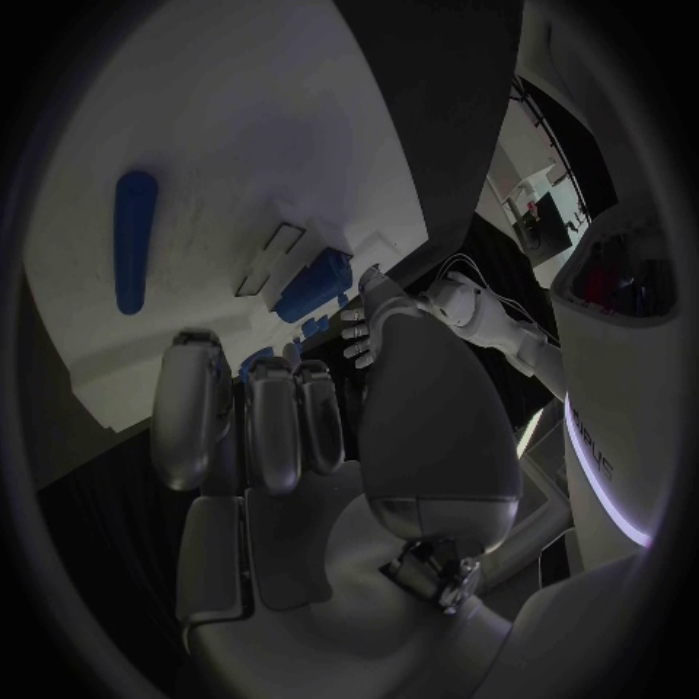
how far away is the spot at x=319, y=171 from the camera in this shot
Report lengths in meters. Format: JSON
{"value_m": 0.081}
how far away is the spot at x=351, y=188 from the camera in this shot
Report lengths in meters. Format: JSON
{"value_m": 0.103}
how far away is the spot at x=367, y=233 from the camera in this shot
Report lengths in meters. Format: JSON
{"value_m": 0.162}
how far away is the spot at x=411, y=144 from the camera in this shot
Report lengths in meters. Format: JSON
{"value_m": 0.092}
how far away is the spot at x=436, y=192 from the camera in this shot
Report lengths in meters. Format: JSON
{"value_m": 0.162}
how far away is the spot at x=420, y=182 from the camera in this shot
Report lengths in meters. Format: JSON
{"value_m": 0.133}
